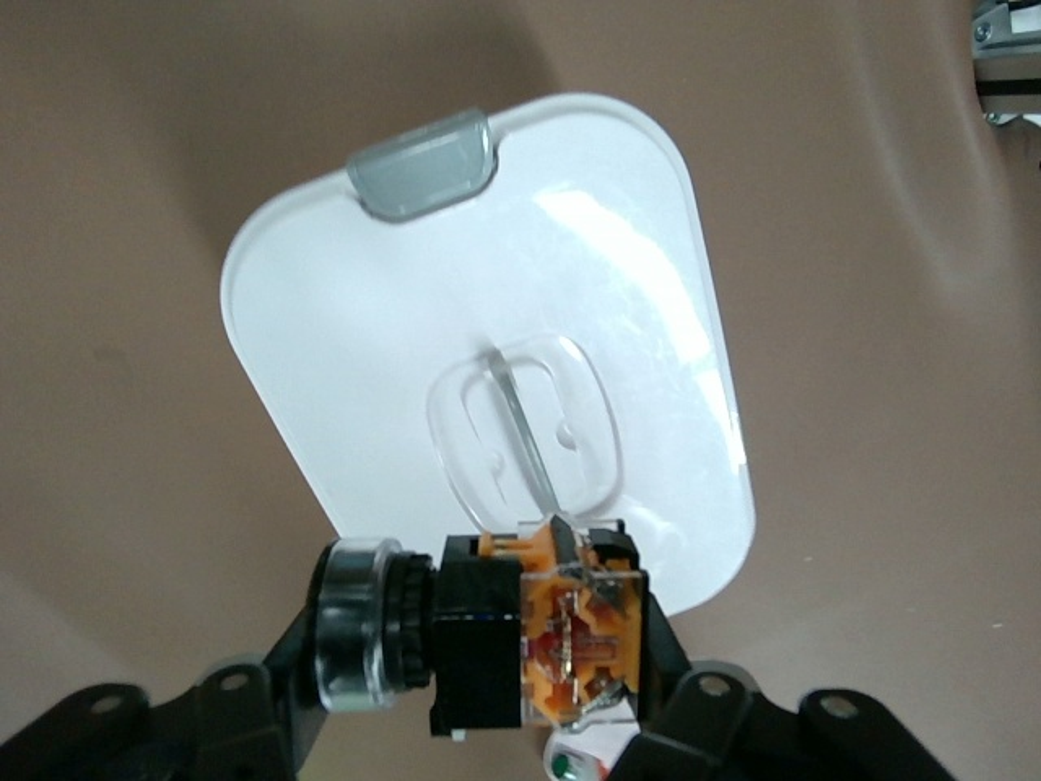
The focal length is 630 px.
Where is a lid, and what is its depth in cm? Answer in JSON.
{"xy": [472, 318], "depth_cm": 31.2}
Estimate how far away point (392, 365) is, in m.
0.316
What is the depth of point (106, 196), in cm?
40.2
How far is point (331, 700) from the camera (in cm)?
12.3
